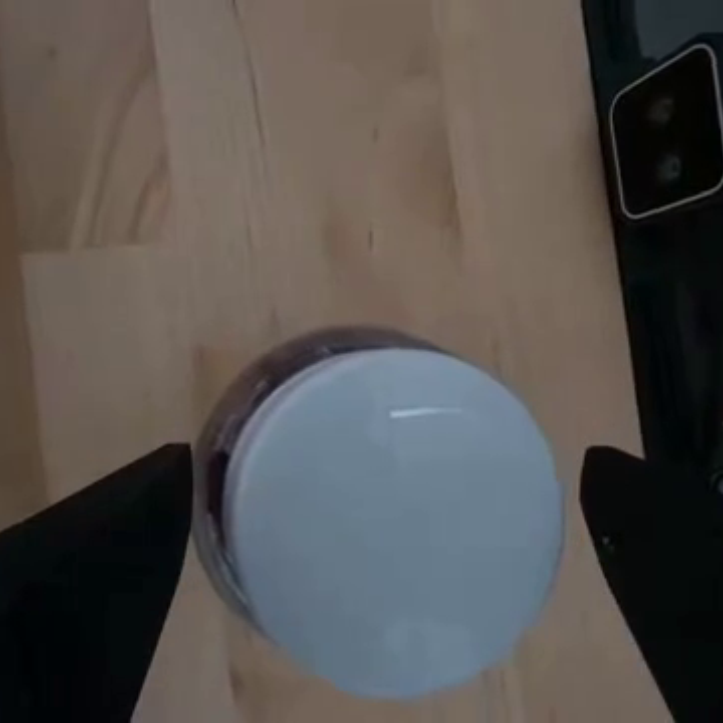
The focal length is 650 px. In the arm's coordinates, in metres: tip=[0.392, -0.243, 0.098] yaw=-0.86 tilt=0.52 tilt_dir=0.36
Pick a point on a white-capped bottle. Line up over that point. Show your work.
White-capped bottle: pixel (382, 527)
Going straight down, the gripper lands at: (399, 481)
Gap right in the image ≈ -0.007 m
Gap up in the image ≈ -0.006 m
Image right, in the arm's axes = (cos(yaw), sin(yaw)) = (cos(-0.86), sin(-0.86)) = (0.652, -0.758)
Image up, in the arm's axes = (-sin(yaw), cos(yaw)) = (0.758, 0.652)
Move = gap right × image right + gap up × image up = -0.007 × (0.652, -0.758) + (-0.006) × (0.758, 0.652) = (-0.009, 0.001) m
Goal = tip + move = (0.392, -0.243) + (-0.009, 0.001) = (0.383, -0.242) m
Distance to move = √((-0.009)² + 0.001²) = 0.009 m
Already lined up (within 0.02 m)? 0.009 < 0.02, so yes
